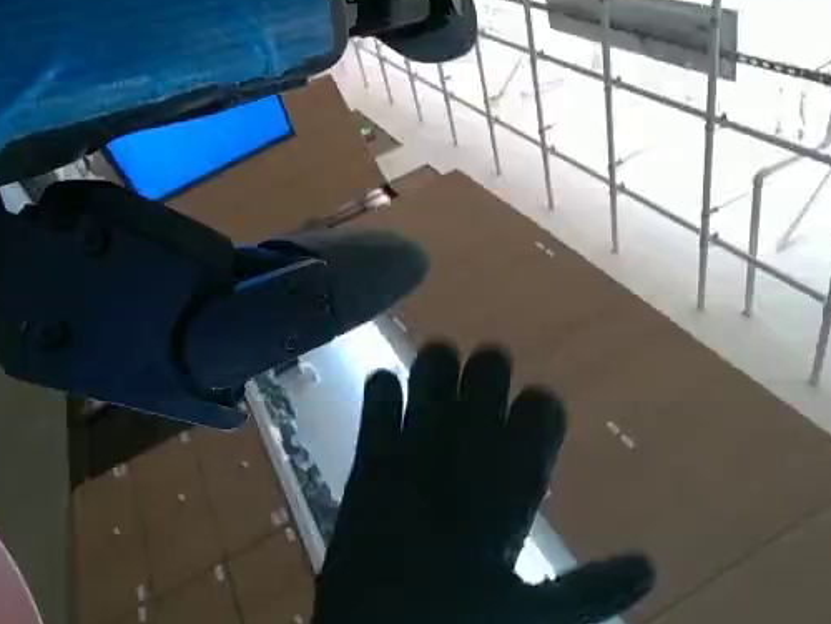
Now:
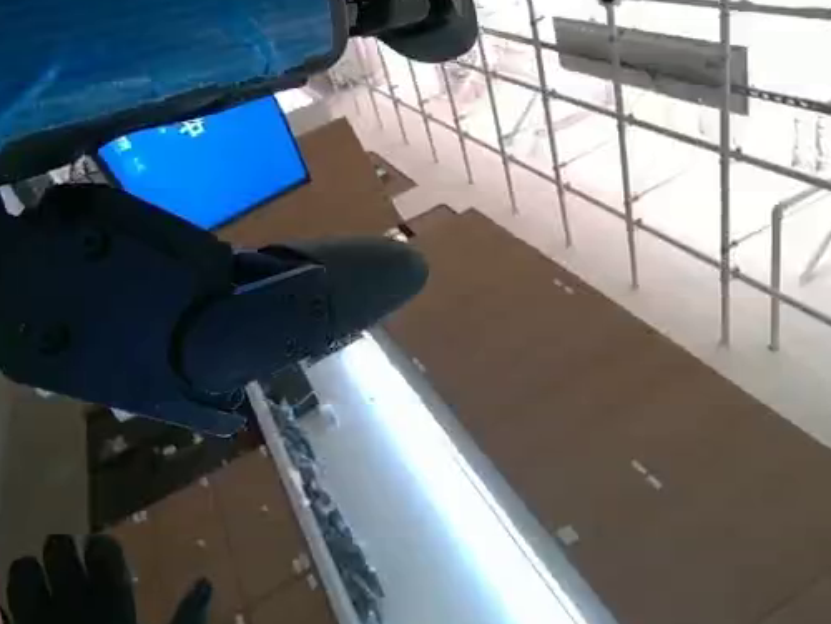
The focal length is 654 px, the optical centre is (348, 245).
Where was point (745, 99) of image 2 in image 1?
[733, 64]
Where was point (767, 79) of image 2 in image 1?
[754, 45]
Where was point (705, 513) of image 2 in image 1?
[675, 471]
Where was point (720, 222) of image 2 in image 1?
[702, 188]
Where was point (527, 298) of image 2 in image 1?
[509, 260]
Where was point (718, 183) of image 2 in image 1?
[702, 149]
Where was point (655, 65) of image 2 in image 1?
[645, 28]
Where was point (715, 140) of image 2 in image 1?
[701, 106]
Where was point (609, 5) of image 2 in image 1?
out of view
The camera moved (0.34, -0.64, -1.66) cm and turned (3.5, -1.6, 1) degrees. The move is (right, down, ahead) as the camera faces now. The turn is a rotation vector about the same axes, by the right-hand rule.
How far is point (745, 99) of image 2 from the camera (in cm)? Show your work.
Match in image 1: (733, 64)
Lens distortion: small
Without the rotation = (733, 64) rotated by (-3.5, 1.6, -1) degrees = (749, 97)
Disparity in x = 749 - 745 = 4 px, too small to triangulate
Depth by eye: about 268.2 cm
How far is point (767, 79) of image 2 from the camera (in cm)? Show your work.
Match in image 1: (754, 45)
Lens distortion: small
Without the rotation = (754, 45) rotated by (-3.5, 1.6, -1) degrees = (769, 78)
Disparity in x = 769 - 767 = 2 px, too small to triangulate
Depth by eye: about 258.8 cm
